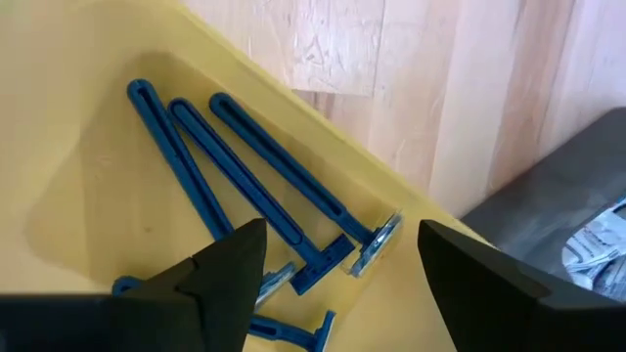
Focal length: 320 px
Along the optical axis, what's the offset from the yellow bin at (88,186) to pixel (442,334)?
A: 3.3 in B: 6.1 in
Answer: A
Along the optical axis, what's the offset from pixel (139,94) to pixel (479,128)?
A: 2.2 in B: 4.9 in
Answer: A
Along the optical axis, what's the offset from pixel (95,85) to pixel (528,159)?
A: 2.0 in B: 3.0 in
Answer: B
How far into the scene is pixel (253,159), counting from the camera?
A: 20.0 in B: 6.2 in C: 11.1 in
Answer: B
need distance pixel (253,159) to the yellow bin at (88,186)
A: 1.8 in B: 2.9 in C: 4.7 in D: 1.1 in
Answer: B
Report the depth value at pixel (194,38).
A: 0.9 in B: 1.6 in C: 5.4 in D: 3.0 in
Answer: C
